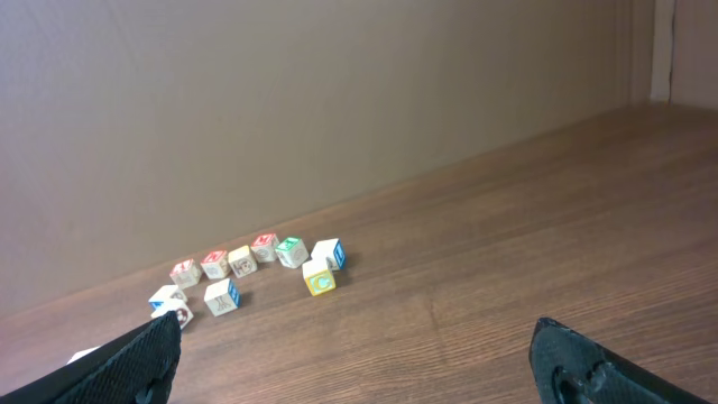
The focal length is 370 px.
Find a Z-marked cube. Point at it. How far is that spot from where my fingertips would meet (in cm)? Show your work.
Where the fingertips would meet: at (354, 334), depth ≈ 9.5 cm
Z-marked cube: at (222, 299), depth ≈ 44.4 cm
Forward = object depth − fingertip depth = 44.4 − 9.5 = 34.9 cm
Right of the fingertips ≈ -16.2 cm
Down from the fingertips ≈ 8.5 cm
Distance = √(forward² + right² + down²) = √(34.9² + (-16.2)² + 8.5²) = 39.4 cm
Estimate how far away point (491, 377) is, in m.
0.270
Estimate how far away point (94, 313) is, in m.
0.561
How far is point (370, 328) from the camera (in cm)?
35.2
